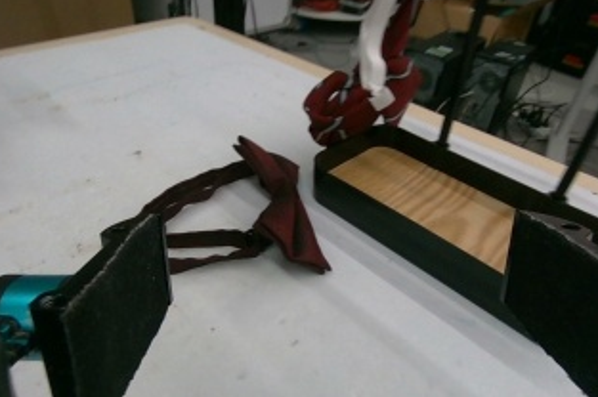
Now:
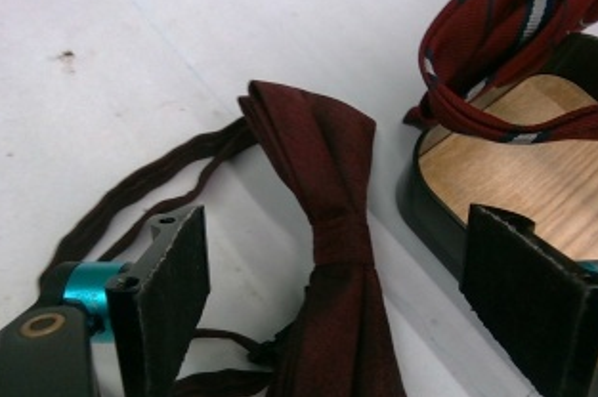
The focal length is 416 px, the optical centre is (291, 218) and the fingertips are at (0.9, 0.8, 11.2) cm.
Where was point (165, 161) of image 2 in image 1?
[194, 179]
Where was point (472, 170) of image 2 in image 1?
[349, 177]
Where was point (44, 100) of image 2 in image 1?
[126, 168]
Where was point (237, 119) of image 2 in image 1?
[231, 163]
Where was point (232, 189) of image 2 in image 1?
[228, 196]
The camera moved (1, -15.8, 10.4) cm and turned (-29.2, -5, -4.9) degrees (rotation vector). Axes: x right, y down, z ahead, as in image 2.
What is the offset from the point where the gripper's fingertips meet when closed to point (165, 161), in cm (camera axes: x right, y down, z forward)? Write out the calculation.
Same point in image 1: (194, 179)
Lens distortion: small
Corrected for the turn = (194, 179) rotated by (29.2, 5, 4.9) degrees = (231, -74)
Parallax in y = -74 − 161 = -235 px
Pixels from centre = -74 − 218 = -292 px
Depth = (focal length × move down − pixels from centre × move ahead) / parallax = (416 × (-15.8) − (-292) × 10.4) / (-235) = (-6572.8 − (-3036.8)) / (-235) = -3536 / (-235) = 15.0 cm
Right of the camera = (x − centre x) × depth / focal length = (165 − 291) × 15.0 / 416 = -4.5 cm
Down from the camera = (y − centre y) × depth / focal length = (161 − 218) × 15.0 / 416 = -2.1 cm
From the fingertips = (right, down, depth) − fingertips = (-4.5, -2.1, 15.0) − (0.9, 0.8, 11.2) = (-5.4, -2.9, 3.8) cm
Would closing now pinch that exact spot? no
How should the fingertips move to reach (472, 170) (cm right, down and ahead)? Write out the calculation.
Same point in image 1: (349, 177)
Lens distortion: small
Corrected for the turn = (349, 177) rotated by (29.2, 5, 4.9) degrees = (418, -66)
Parallax in y = -66 − 170 = -236 px
Pixels from centre = -66 − 218 = -284 px
Depth = (focal length × move down − pixels from centre × move ahead) / parallax = (416 × (-15.8) − (-284) × 10.4) / (-236) = (-6572.8 − (-2953.6)) / (-236) = -3619.2 / (-236) = 15.3 cm
Right of the camera = (x − centre x) × depth / focal length = (472 − 291) × 15.3 / 416 = 6.7 cm
Down from the camera = (y − centre y) × depth / focal length = (170 − 218) × 15.3 / 416 = -1.8 cm
From the fingertips = (right, down, depth) − fingertips = (6.7, -1.8, 15.3) − (0.9, 0.8, 11.2) = (5.8, -2.6, 4.1) cm
Would closing now pinch that exact spot? no
